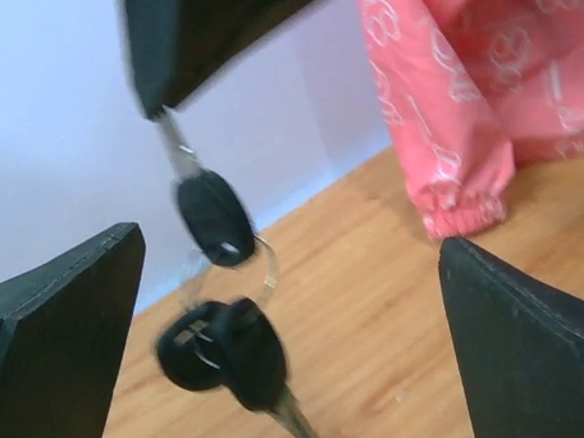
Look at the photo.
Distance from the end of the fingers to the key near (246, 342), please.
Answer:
approximately 29 millimeters
